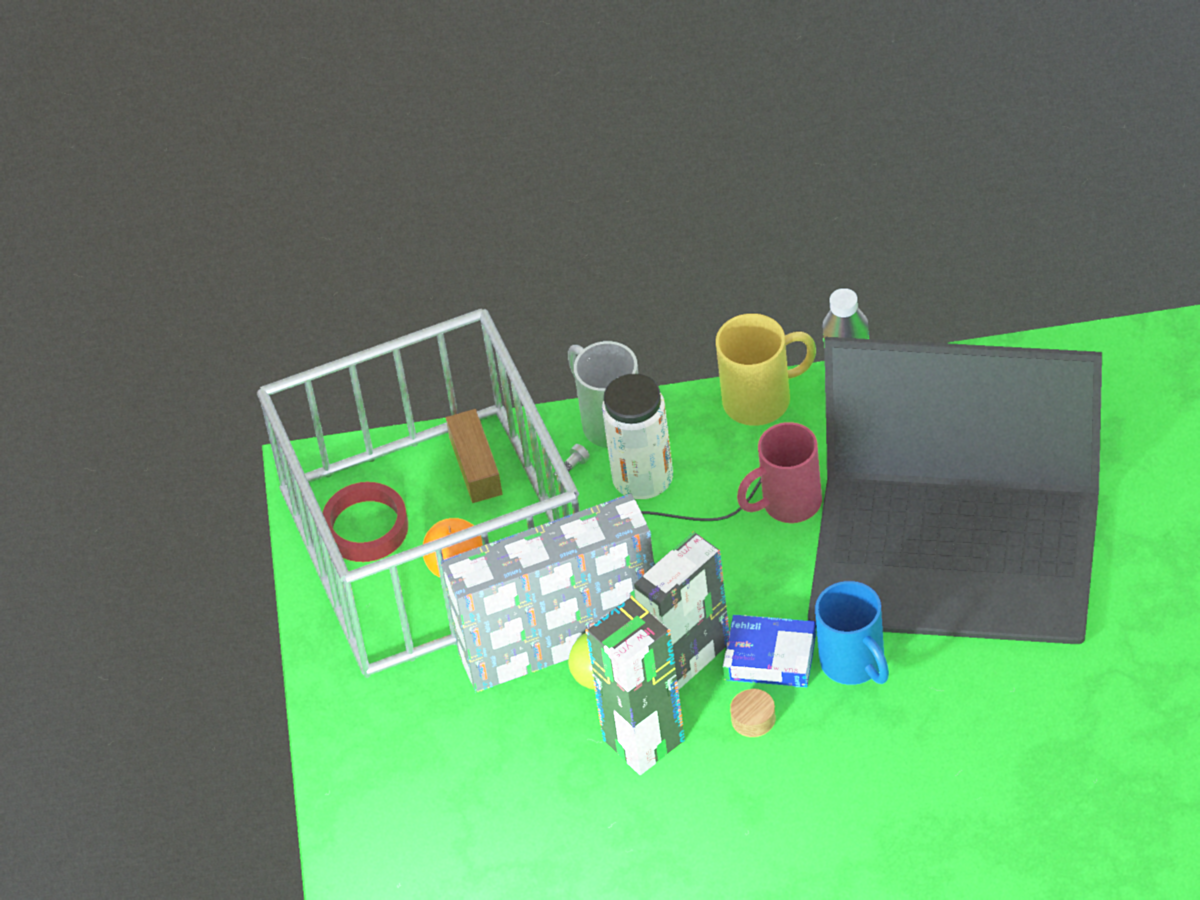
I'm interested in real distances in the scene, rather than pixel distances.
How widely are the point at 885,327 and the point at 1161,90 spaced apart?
57.4 cm

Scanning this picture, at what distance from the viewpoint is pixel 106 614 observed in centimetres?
599.2

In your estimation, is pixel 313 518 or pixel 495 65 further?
pixel 495 65

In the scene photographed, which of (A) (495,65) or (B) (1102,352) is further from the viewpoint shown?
(A) (495,65)

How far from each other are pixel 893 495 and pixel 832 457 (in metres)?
0.080

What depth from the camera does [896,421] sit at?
16.396 feet

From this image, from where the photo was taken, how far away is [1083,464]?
16.372 ft

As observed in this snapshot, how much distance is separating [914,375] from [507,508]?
0.489 meters

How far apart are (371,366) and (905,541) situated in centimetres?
140.2

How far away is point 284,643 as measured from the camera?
4997 mm

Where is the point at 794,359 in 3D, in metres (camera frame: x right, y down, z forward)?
(0.265, -0.123, 6.155)

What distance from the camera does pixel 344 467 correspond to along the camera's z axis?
5.131 m

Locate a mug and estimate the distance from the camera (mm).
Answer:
(757, 368), 5048 mm

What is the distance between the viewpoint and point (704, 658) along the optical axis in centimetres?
491.7

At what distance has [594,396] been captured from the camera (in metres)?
5.056

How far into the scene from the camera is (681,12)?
6.576 metres

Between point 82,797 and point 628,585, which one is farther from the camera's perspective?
point 82,797

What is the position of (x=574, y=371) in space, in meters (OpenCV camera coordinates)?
(-0.029, -0.088, 5.065)
